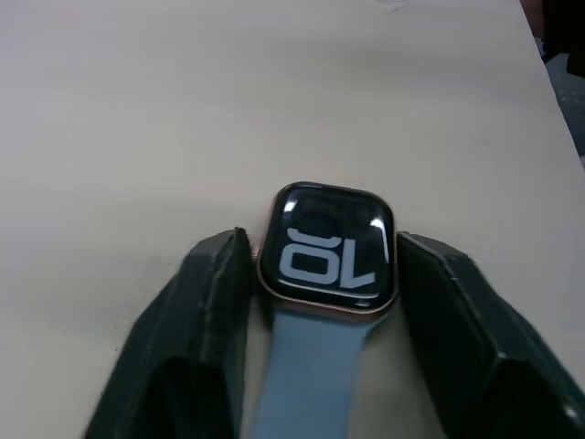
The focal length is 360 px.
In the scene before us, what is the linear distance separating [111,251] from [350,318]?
69 mm

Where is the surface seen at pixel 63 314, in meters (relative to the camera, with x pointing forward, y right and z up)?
(0.092, -0.059, -0.025)

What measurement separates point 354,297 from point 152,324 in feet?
0.15

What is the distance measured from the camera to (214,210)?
0.366 feet

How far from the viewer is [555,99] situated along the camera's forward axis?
0.15 metres

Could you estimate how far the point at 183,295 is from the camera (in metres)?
0.06

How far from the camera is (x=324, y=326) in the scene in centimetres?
8.6

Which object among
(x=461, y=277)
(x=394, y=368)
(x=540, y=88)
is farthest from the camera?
(x=540, y=88)

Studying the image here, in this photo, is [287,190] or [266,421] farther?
[287,190]

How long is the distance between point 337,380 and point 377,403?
0.51 inches

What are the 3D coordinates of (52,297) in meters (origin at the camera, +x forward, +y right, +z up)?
(0.094, -0.063, -0.021)

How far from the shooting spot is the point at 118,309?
0.306ft

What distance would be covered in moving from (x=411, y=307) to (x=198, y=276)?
5.0cm

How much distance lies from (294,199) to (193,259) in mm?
35

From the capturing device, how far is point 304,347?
8.4 centimetres

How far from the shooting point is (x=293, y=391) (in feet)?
0.26

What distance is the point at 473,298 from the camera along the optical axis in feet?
0.21

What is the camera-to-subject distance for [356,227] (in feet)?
0.31

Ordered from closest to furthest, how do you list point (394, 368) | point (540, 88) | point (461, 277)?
point (461, 277)
point (394, 368)
point (540, 88)

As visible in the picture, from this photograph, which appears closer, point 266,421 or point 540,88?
point 266,421

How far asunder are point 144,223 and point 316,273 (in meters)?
0.06

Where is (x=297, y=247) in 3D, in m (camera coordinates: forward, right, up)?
(0.090, 0.002, -0.007)
